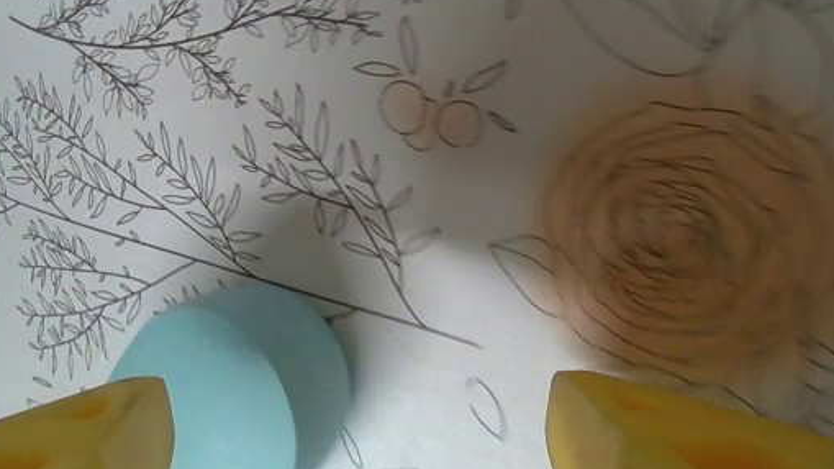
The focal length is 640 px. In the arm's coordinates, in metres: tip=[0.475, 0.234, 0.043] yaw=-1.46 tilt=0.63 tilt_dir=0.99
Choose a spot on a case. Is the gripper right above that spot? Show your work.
Case: at (241, 407)
Spot straight below the gripper: (427, 349)
Error right in the picture: about -0.022 m
Error up in the picture: about -0.006 m
Picture right, in the arm's axes = (cos(yaw), sin(yaw)) = (cos(-1.46), sin(-1.46)) = (0.111, -0.994)
Picture up, in the arm's axes = (-sin(yaw), cos(yaw)) = (0.994, 0.111)
Move = error right * picture right + error up * picture up = -0.022 * (0.111, -0.994) + (-0.006) * (0.994, 0.111) = (-0.008, 0.021) m
Goal = tip + move = (0.475, 0.234) + (-0.008, 0.021) = (0.467, 0.255) m
Distance to move = sqrt((-0.008)^2 + 0.021^2) = 0.022 m
Lined up (within 0.02 m)? 0.022 >= 0.02, so no
